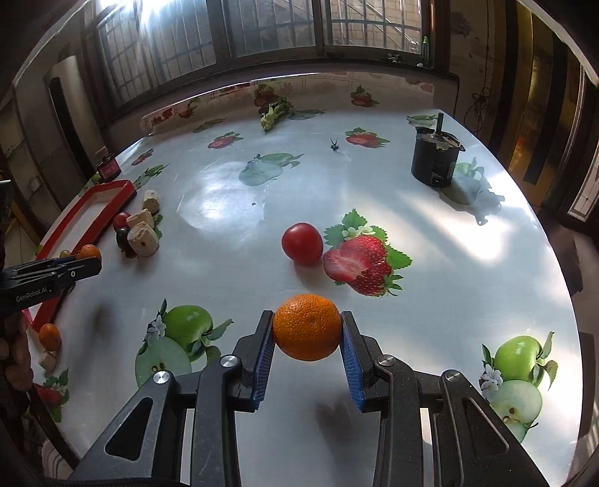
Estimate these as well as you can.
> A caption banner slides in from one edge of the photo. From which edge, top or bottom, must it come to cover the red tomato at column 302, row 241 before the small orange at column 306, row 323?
Top.
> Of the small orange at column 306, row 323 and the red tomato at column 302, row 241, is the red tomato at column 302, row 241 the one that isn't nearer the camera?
Yes.
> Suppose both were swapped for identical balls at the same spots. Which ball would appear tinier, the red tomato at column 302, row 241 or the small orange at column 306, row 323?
The red tomato.
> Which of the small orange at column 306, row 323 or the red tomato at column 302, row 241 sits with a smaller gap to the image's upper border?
The red tomato.
